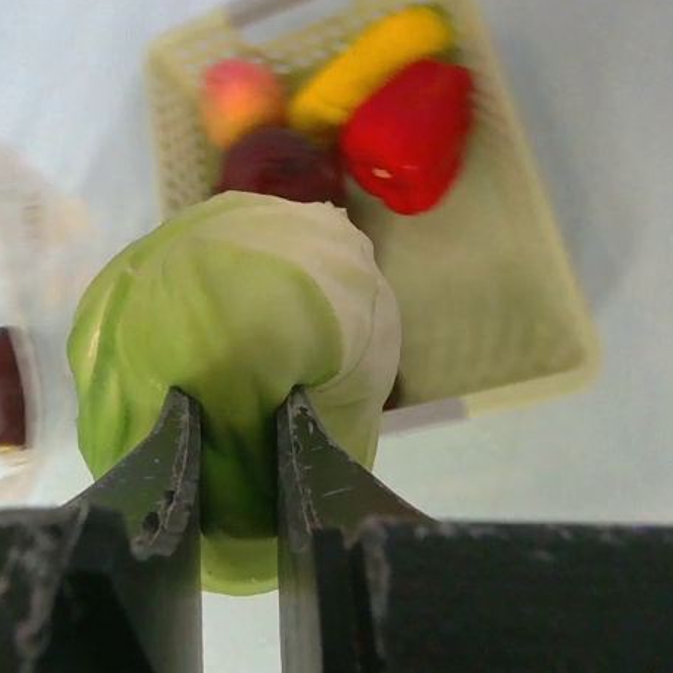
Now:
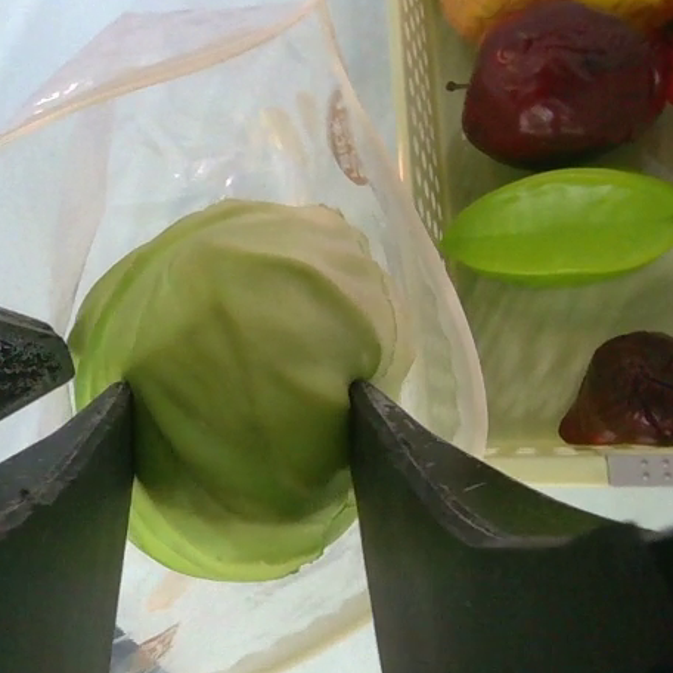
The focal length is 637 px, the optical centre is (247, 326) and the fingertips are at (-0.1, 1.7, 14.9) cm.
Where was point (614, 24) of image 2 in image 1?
[298, 142]
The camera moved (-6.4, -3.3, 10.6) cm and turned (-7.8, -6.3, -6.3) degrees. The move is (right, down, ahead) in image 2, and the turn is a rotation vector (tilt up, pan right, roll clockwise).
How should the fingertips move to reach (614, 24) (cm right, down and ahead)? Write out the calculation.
Match in image 1: (298, 142)
Lens distortion: small
Corrected for the turn = (298, 142) rotated by (7.8, 6.3, 6.3) degrees = (400, 51)
Parallax in x = 400 - 614 = -214 px
Pixels from centre = 400 - 247 = 153 px
Depth = (focal length * move right - pixels from centre * move ahead) / parallax = (637 * (-6.4) - 153 * 10.6) / (-214) = (-4076.8 - 1621.8) / (-214) = -5698.6 / (-214) = 26.6 cm
Right of the camera ≈ 15.6 cm
Down from the camera ≈ -12.8 cm
From the fingertips = (right, down, depth) - fingertips = (15.6, -12.8, 26.6) - (-0.1, 1.7, 14.9) = (15.7, -14.5, 11.7) cm
Between the fingers? no
